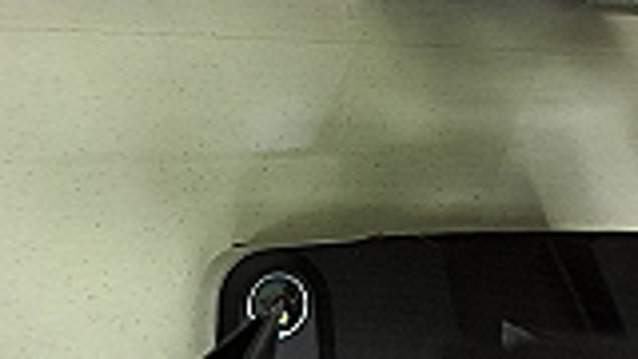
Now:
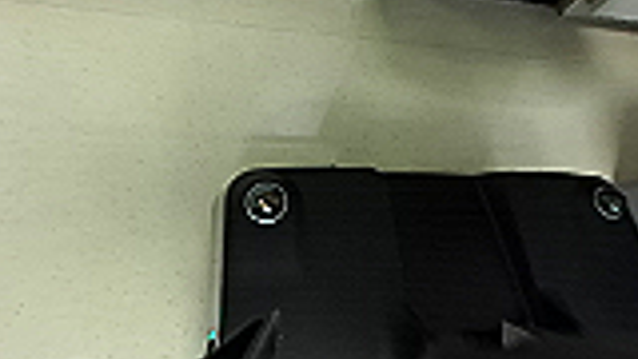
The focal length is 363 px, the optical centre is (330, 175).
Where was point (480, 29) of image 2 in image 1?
[498, 24]
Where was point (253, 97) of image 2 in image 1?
[239, 125]
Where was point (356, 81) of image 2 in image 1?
[362, 96]
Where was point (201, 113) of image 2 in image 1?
[176, 150]
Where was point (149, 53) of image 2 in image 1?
[107, 79]
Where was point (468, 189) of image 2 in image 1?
[528, 244]
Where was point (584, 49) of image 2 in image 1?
[614, 40]
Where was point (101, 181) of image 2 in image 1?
[52, 248]
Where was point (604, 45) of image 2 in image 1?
[636, 33]
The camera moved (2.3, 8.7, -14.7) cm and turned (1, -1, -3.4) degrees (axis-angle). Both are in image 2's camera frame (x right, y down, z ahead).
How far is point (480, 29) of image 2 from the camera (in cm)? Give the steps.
Match in image 1: (498, 24)
Lens distortion: small
With the camera's turn undone = (498, 24) rotated by (-1, 1, 3.4) degrees = (513, 41)
Disparity in x = 513 - 480 = 33 px
Pixels from centre = 513 - 330 = 183 px
Depth = (focal length * move right - pixels from centre * move ahead) / disparity = (363 * 2.3 - 183 * (-14.7)) / 33 = (834.9 - (-2690.1)) / 33 = 3525 / 33 = 106.8 cm
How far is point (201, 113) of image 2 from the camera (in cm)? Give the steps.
Match in image 1: (176, 150)
Lens distortion: small
With the camera's turn undone = (176, 150) rotated by (-1, 1, 3.4) degrees = (185, 148)
Disparity in y = 148 - 113 = 35 px
Pixels from centre = 148 - 175 = -27 px
Depth = (focal length * move down - pixels from centre * move ahead) / disparity = (363 * 8.7 - (-27) * (-14.7)) / 35 = (3158.1 - 396.9) / 35 = 2761.2 / 35 = 78.9 cm
